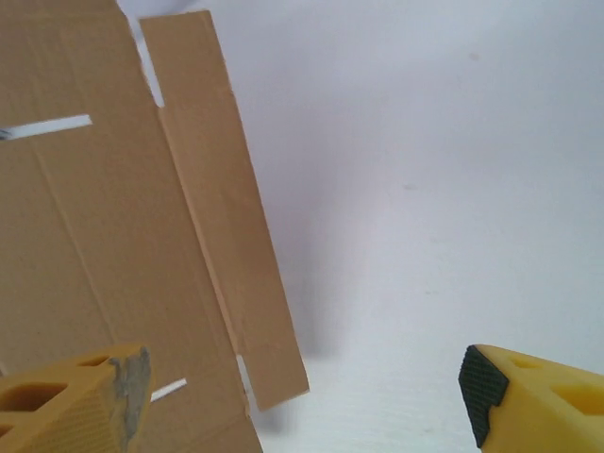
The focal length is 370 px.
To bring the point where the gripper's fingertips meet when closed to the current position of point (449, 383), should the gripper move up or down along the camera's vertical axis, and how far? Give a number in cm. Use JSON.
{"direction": "down", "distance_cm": 5.6}

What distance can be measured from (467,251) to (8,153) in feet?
0.770

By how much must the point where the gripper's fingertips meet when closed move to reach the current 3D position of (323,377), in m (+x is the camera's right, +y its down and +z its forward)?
(0.012, 0.070, 0.161)

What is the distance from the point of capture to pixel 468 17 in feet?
0.844

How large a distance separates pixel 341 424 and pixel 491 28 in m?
0.283

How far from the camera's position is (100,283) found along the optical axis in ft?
0.539

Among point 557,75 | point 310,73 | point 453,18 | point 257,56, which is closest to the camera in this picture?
point 557,75

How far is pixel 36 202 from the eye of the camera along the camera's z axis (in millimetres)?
150

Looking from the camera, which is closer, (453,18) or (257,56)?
(453,18)

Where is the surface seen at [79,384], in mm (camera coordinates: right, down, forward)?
(-43, 30, 70)

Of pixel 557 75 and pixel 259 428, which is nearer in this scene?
pixel 557 75

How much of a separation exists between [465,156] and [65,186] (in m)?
0.223

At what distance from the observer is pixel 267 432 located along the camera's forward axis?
268 mm

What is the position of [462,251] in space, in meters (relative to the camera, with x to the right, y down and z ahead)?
(0.097, 0.016, 0.225)

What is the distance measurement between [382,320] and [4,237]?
205 mm

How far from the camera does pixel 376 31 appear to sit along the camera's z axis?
0.973 ft

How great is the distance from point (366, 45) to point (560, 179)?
0.586ft

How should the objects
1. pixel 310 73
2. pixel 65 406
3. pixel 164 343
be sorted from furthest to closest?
pixel 310 73, pixel 164 343, pixel 65 406

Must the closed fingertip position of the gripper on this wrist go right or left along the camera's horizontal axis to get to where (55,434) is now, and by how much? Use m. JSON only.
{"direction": "left", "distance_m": 0.043}

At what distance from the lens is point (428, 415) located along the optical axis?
214 mm

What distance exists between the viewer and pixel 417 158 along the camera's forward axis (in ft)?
0.834

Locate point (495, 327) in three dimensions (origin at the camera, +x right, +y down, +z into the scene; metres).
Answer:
(0.108, 0.057, 0.207)

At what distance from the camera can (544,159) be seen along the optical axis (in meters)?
0.213

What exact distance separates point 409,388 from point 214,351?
0.393ft

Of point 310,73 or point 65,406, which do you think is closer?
point 65,406

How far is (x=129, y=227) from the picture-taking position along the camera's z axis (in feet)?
0.545

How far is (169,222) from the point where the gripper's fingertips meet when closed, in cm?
10.8
